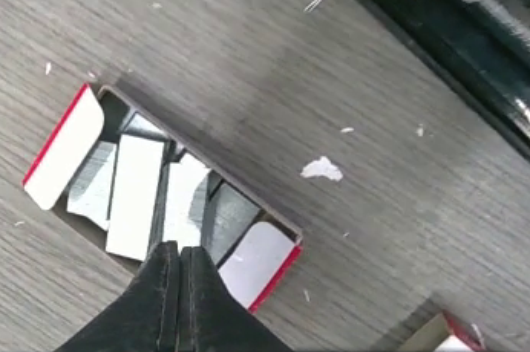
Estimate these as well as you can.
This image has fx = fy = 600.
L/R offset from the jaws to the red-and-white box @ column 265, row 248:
2.3 cm to the right
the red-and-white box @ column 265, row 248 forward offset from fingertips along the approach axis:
1.0 cm
